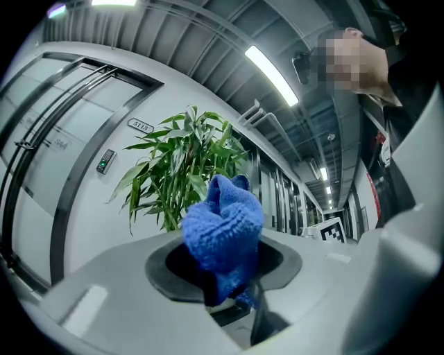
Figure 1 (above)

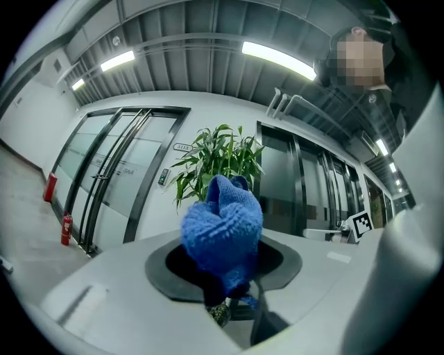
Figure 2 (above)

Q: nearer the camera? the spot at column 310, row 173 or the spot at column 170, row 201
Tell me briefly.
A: That's the spot at column 170, row 201.
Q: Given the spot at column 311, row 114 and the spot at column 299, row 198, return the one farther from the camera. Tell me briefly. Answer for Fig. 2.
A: The more distant is the spot at column 311, row 114.
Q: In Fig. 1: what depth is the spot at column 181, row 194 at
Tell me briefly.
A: Depth: 0.38m.
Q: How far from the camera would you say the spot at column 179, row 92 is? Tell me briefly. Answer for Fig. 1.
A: Somewhere near 1.20m.
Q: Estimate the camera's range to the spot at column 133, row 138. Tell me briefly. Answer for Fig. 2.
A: 1.36m or so.
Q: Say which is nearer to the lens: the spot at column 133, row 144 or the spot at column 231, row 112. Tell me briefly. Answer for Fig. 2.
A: Closer: the spot at column 133, row 144
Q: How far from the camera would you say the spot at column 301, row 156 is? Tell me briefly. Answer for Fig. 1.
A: About 2.68m from the camera.
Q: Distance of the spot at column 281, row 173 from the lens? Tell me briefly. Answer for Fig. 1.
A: Roughly 2.38m from the viewpoint.
